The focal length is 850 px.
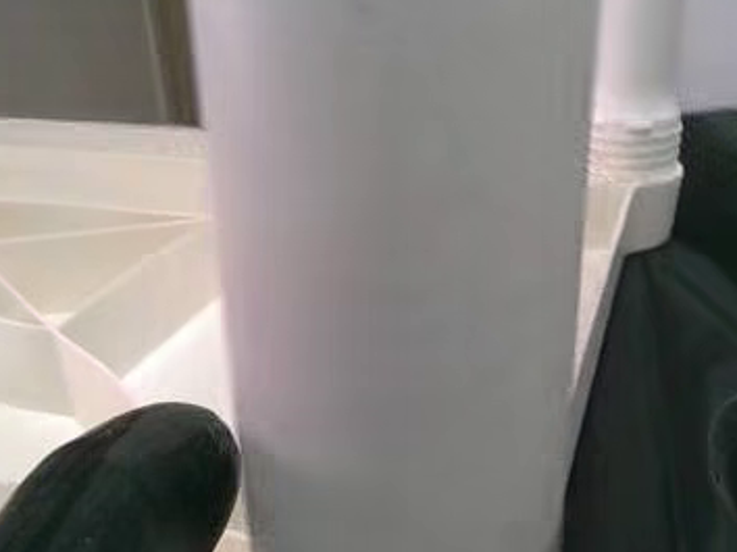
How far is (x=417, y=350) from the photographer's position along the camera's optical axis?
70 millimetres

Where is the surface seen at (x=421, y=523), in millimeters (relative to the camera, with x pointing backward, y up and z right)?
(-76, -23, 5)

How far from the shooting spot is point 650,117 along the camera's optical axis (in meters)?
0.345

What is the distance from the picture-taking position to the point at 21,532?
60 millimetres

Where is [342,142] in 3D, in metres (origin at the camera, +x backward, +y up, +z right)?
(-0.064, 0.010, -0.002)

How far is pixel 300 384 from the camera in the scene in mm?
73

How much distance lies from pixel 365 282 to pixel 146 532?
30mm

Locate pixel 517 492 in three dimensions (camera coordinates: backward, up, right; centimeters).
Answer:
(-7.9, -2.1, 1.4)

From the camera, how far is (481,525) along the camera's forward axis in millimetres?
78

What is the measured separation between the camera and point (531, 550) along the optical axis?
0.267ft

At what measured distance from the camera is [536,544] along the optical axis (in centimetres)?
8.2

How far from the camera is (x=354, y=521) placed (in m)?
0.075

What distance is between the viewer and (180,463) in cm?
7.9
